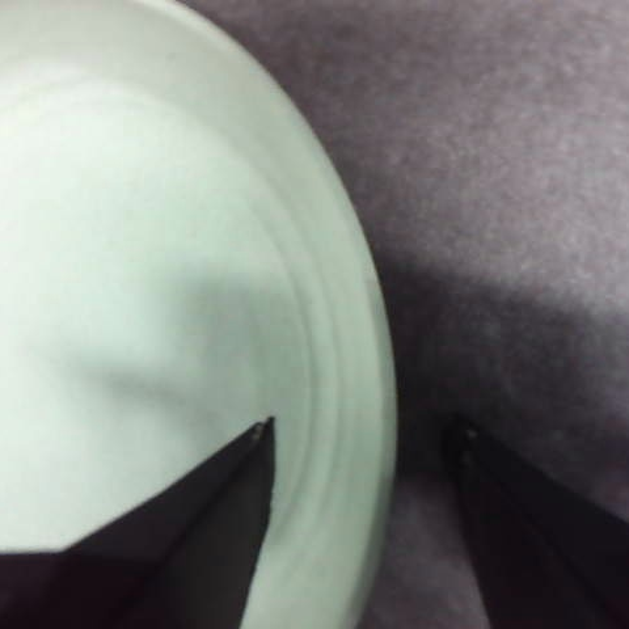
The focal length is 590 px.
[INFO] the green plate at pixel [105, 262] depth from viewpoint: 15.3 cm
[INFO] the green plate at pixel [105, 262] L-R distance from jaws: 6.6 cm left
[INFO] Image-frame vertical shift to point the fingers at the green plate at pixel [105, 262]: up
